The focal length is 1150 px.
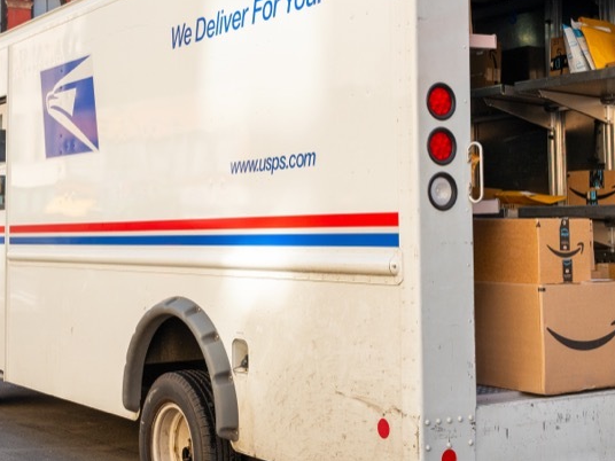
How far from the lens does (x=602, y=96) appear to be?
6605 millimetres

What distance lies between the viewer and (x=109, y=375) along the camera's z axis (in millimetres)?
6849

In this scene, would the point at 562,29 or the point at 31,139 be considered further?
the point at 31,139

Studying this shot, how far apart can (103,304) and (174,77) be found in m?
1.57

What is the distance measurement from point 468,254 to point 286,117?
114 cm

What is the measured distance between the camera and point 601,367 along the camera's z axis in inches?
204

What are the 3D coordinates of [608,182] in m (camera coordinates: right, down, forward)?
(1.64, -0.26, 6.45)

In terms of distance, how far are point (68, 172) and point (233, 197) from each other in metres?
2.09

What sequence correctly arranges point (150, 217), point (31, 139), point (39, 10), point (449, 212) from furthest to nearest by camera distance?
point (39, 10)
point (31, 139)
point (150, 217)
point (449, 212)

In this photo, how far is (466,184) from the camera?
468cm

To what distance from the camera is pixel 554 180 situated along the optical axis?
22.5ft

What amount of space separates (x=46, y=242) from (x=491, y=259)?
11.7 ft

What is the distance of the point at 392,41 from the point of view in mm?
4661

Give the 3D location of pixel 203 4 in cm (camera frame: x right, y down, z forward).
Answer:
(-54, -118, 594)

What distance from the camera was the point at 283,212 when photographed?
529 centimetres

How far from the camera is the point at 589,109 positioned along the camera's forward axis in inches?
260

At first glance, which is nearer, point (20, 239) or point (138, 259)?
point (138, 259)

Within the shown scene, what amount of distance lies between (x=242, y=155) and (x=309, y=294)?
2.83 ft

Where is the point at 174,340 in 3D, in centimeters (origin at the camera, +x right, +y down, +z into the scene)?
(-74, 61, 638)

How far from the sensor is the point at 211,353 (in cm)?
575

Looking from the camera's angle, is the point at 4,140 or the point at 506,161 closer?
the point at 506,161

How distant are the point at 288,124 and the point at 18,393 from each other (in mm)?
6384

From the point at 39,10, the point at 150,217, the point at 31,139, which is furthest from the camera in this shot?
the point at 39,10
